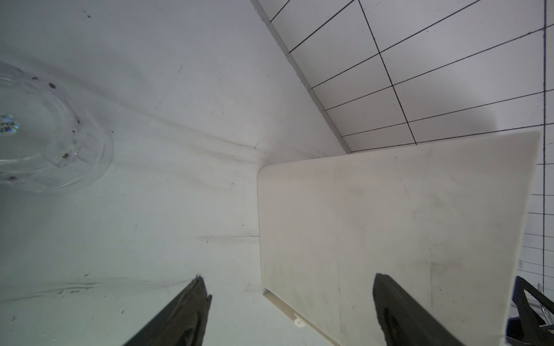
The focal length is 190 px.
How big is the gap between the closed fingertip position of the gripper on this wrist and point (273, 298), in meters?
0.25

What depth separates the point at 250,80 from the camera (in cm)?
31.3

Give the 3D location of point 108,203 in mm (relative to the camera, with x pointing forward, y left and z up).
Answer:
(200, 183, -29)

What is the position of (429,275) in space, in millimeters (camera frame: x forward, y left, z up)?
(147, -109, -73)

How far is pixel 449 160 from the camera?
0.452 ft

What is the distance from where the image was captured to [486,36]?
9.32 inches

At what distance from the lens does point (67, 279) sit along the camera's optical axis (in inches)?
7.11

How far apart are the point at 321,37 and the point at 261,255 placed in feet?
1.16

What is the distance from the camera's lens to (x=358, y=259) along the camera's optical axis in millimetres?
188

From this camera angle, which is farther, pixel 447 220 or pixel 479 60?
pixel 479 60

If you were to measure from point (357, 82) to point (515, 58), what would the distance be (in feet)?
0.63

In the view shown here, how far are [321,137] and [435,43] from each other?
218 millimetres

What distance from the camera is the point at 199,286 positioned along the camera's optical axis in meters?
0.08

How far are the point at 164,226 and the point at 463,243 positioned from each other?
0.28 m

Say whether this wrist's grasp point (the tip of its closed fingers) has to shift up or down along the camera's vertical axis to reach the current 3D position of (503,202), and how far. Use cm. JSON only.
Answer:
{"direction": "up", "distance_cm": 3.4}

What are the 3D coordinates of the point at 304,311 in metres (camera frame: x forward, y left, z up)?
(0.240, -0.023, -0.160)

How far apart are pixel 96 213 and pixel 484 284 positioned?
12.86 inches

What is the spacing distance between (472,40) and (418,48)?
57 millimetres

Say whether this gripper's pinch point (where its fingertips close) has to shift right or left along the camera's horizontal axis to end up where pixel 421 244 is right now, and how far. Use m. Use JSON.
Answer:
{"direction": "right", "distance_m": 0.105}

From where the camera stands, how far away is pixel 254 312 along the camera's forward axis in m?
0.30

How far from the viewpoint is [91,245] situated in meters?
0.19

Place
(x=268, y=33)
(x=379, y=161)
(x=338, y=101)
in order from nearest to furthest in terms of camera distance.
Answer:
1. (x=379, y=161)
2. (x=268, y=33)
3. (x=338, y=101)

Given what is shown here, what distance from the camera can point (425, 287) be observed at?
0.15 m

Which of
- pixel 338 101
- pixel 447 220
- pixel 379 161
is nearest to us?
pixel 447 220

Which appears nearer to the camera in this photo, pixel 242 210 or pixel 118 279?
pixel 118 279

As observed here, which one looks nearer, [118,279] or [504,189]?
[504,189]

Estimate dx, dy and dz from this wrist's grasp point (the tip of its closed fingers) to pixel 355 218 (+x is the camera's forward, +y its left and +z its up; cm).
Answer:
(9.4, -6.7, 1.0)
